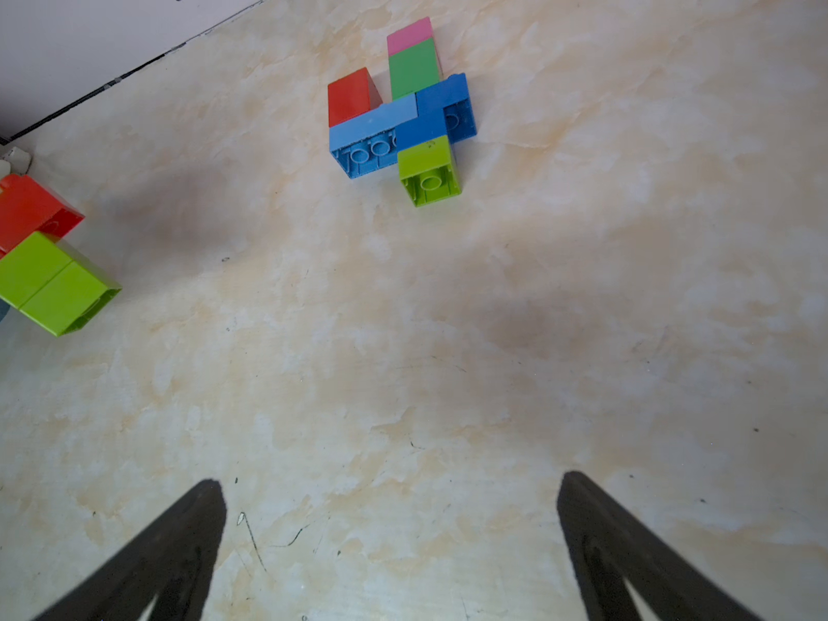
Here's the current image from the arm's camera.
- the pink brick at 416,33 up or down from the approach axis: up
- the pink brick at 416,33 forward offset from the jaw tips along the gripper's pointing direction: 228 mm
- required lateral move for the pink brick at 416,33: right
